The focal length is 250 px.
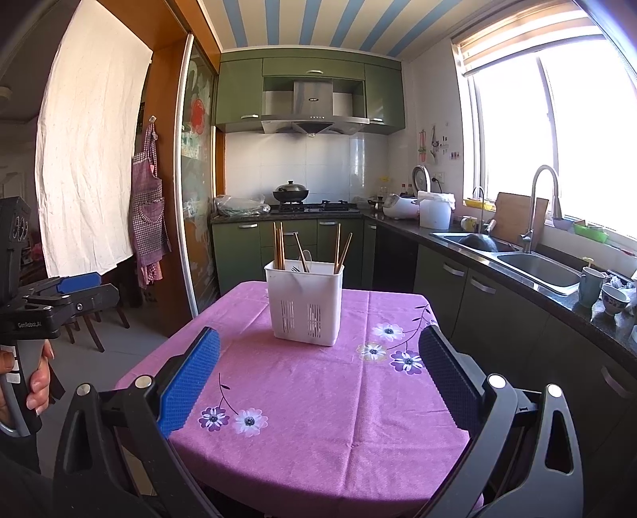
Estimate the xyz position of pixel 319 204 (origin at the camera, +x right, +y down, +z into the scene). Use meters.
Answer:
(0.033, -0.581, 2.382)

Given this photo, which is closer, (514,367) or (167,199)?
(514,367)

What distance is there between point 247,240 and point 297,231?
0.423m

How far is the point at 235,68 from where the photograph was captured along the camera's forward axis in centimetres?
161.7

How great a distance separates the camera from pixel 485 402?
58mm

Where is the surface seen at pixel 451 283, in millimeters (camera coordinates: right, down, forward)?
(565, 85, 917)

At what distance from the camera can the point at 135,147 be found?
1130 millimetres

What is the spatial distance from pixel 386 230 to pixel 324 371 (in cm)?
133.5

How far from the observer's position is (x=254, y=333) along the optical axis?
1.709 feet

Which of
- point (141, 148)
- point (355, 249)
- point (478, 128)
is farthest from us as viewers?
point (355, 249)

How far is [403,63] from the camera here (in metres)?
1.748

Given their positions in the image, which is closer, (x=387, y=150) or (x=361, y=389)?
(x=361, y=389)

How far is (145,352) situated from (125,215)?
0.971 m

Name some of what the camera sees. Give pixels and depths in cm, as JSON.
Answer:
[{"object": "apron", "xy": [149, 215], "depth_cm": 120.6}, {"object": "pink flowered tablecloth", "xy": [318, 399], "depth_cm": 34.4}, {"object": "white slotted utensil holder", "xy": [304, 305], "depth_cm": 45.6}]

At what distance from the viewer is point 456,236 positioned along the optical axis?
3.779 feet

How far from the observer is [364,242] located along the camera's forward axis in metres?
2.074

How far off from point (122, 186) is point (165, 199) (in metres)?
0.304

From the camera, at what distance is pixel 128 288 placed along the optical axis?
1.951 meters
